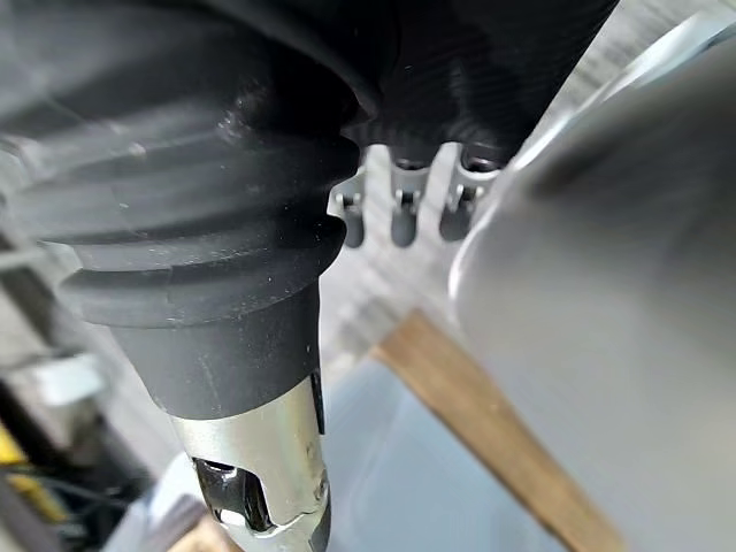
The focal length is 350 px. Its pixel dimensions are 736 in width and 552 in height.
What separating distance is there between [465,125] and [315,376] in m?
0.078

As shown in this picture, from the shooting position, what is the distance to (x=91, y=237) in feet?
0.177

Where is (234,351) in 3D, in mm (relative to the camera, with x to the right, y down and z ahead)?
(-23, 12, 65)

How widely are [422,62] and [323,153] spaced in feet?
0.118

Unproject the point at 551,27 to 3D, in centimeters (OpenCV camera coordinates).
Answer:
(3.9, -5.3, 6.9)

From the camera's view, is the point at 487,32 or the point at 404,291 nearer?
the point at 487,32

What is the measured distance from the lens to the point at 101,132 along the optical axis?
0.157 ft

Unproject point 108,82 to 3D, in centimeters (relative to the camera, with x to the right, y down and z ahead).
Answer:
(-3.2, -2.7, 4.4)

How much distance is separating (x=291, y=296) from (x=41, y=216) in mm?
41

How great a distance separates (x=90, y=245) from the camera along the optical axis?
5.6 cm

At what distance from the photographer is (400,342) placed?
719 mm

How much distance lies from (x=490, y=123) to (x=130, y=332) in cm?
9.9

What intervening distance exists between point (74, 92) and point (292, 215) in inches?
1.30

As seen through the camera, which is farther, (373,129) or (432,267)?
(432,267)

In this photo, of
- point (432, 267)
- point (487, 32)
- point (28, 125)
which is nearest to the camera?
point (28, 125)

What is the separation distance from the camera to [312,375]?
8.0 centimetres

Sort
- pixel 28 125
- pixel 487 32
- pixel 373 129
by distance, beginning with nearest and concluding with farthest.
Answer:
pixel 28 125
pixel 487 32
pixel 373 129

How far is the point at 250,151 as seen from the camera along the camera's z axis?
5.2 cm

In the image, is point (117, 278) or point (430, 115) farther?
point (430, 115)

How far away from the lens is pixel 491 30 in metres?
0.068

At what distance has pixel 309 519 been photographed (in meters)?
0.090

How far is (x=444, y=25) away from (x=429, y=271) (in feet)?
1.988

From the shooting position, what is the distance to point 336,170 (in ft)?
0.212
